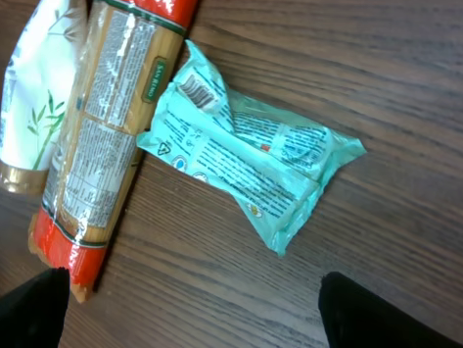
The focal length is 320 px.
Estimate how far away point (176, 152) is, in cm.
20.9
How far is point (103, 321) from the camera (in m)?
0.302
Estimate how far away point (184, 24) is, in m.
0.220
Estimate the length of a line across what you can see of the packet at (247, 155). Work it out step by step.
Real span: about 12.0 cm
Edges: (159, 103), (319, 197)
Apparent span = sqrt((319 - 159)^2 + (197 - 103)^2) = 186 px
